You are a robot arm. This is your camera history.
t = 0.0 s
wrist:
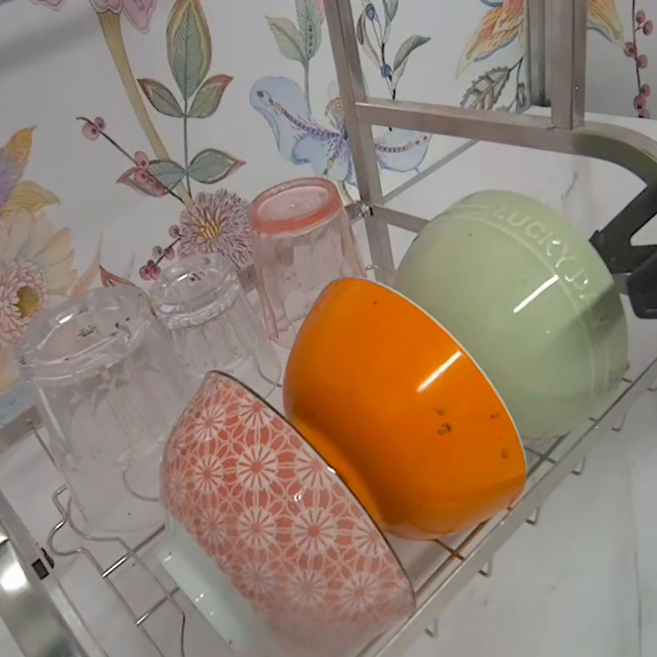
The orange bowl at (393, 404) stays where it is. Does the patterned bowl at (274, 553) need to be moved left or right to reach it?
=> Right.
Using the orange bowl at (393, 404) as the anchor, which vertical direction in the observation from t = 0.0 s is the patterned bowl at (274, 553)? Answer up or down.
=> Down.
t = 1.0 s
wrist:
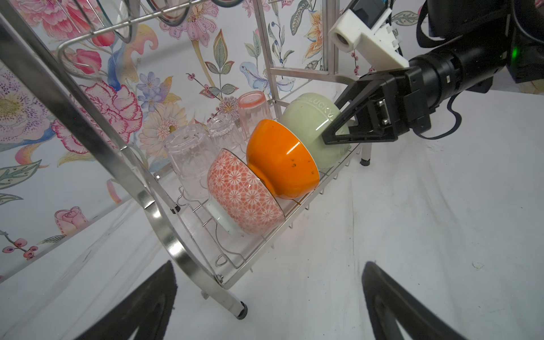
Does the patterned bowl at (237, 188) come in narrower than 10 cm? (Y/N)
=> Y.
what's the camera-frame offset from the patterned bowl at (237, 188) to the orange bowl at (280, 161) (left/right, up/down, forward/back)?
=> Right by 4.7 cm; up by 2.7 cm; forward by 2.6 cm.
